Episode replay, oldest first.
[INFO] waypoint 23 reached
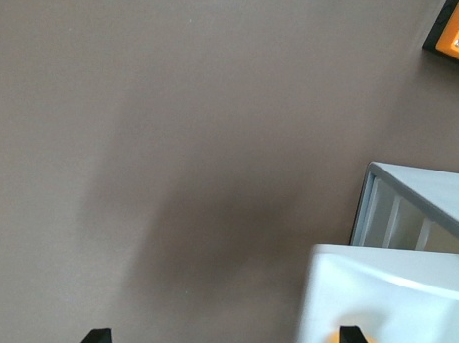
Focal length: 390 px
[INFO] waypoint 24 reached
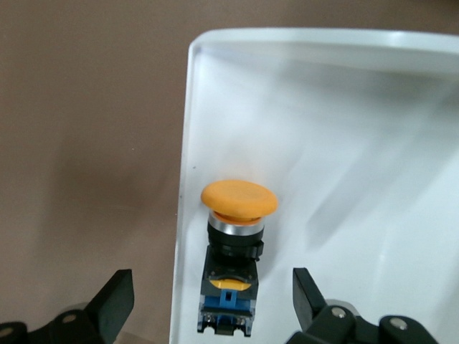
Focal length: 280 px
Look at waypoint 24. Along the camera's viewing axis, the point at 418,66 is 224 millimeters out.
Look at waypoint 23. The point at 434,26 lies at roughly 412 millimeters from the camera.
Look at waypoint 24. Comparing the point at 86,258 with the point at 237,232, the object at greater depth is the point at 86,258.
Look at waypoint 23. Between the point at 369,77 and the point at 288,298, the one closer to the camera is the point at 369,77.
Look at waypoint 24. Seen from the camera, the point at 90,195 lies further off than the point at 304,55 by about 187 millimeters.
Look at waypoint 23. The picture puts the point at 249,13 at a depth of 420 millimeters.
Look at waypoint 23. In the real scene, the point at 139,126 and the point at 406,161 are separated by 325 millimeters, point to point.
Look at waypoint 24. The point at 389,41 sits 118 millimeters from the camera.
